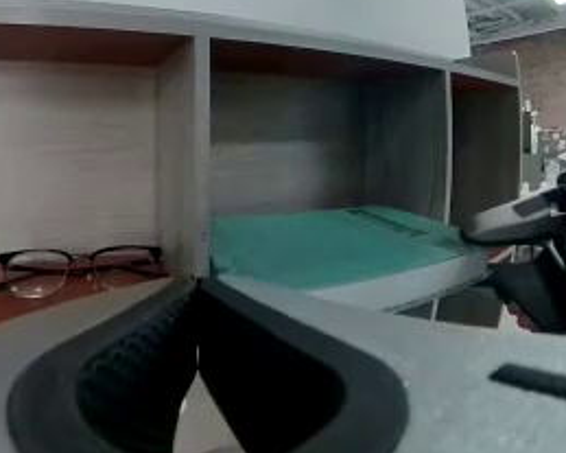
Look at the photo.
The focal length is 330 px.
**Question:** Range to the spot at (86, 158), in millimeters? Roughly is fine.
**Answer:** 278mm

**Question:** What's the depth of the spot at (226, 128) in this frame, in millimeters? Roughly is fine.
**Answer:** 355mm

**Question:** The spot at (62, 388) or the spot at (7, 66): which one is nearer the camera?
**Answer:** the spot at (62, 388)

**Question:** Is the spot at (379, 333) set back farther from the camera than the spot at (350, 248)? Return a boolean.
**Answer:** false

